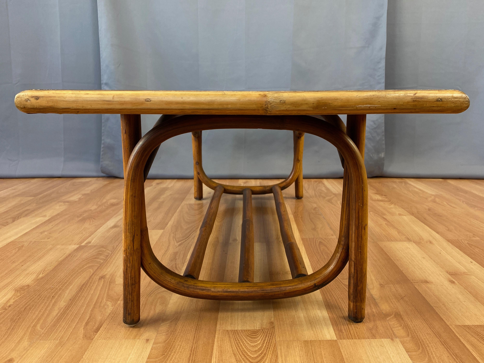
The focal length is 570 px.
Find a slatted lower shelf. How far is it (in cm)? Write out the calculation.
Position in the image: (246, 238)
Edge pixels: (197, 238), (294, 237)
Size in pixels = √((294 − 197)² + (238 − 237)²) = 97 px
True size ≈ 15.2 cm
Depth = focal length × true size ÷ size in pixels = 570 × 15.2 ÷ 97 = 89.3 cm
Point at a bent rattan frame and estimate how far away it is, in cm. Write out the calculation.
Position in the image: (243, 289)
Edge pixels: (123, 227), (367, 210)
Size in pixels = √((367 − 123)² + (227 − 210)²) = 245 px
True size ≈ 30.6 cm
Depth = focal length × true size ÷ size in pixels = 570 × 30.6 ÷ 245 = 71.2 cm
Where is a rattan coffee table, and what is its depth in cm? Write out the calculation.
Position in the image: (242, 116)
Edge pixels: (18, 106), (462, 110)
Size in pixels = √((462 − 18)² + (110 − 106)²) = 444 px
True size ≈ 54.6 cm
Depth = focal length × true size ÷ size in pixels = 570 × 54.6 ÷ 444 = 70.1 cm
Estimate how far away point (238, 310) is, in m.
0.770
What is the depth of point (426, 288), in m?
0.830
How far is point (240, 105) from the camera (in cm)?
62.5
